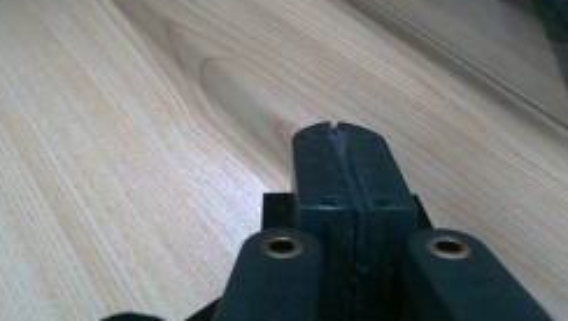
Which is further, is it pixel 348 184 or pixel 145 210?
pixel 145 210

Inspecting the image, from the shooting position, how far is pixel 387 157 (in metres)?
0.093

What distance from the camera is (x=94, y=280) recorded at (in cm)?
15.3

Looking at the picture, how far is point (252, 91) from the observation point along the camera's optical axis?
18.4cm

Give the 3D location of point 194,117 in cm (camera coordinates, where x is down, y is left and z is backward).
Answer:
(-1.6, 3.2, -18.1)

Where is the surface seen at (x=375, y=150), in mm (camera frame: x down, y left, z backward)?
(-2, -17, -96)

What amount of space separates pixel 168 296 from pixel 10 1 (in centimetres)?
16.5

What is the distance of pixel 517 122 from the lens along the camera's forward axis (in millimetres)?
166

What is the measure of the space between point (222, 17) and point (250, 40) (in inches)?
0.75

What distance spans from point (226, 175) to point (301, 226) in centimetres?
8.9

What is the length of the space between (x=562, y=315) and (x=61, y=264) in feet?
0.469

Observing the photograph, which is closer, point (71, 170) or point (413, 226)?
point (413, 226)

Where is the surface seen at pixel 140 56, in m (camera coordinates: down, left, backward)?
(-0.041, 0.057, -0.199)

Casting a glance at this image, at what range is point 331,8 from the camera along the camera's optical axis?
20.2 centimetres

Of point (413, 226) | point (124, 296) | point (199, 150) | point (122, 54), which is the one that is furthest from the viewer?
point (122, 54)

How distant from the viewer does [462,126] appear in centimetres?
16.7

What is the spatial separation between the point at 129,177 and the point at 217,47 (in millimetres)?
63

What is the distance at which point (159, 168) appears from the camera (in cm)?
17.1

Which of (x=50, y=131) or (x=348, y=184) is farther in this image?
(x=50, y=131)

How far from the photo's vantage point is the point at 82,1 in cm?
22.2

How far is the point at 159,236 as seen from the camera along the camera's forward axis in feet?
0.519

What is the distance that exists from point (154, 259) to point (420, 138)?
92 mm

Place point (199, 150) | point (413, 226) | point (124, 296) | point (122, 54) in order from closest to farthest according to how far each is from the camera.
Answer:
point (413, 226) → point (124, 296) → point (199, 150) → point (122, 54)
